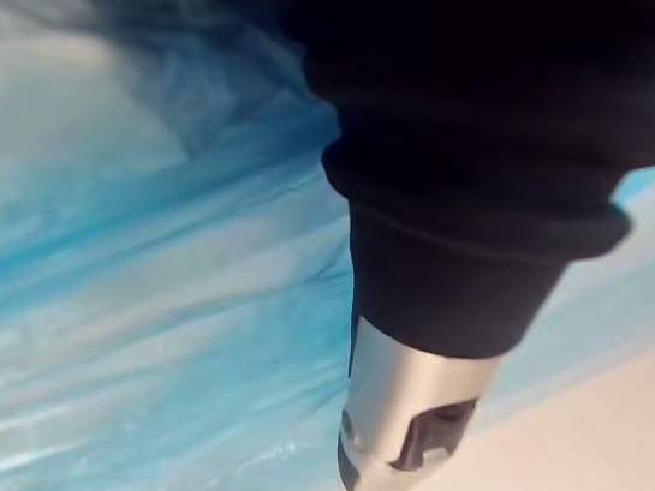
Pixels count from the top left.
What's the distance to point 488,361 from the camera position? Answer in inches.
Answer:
approximately 5.1 in
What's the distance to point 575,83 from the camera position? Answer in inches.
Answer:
approximately 2.4 in
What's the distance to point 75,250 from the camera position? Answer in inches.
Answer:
approximately 5.2 in
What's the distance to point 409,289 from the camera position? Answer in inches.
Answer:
approximately 4.3 in
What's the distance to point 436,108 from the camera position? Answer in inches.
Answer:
approximately 2.7 in
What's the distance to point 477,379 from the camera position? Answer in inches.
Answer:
approximately 5.0 in
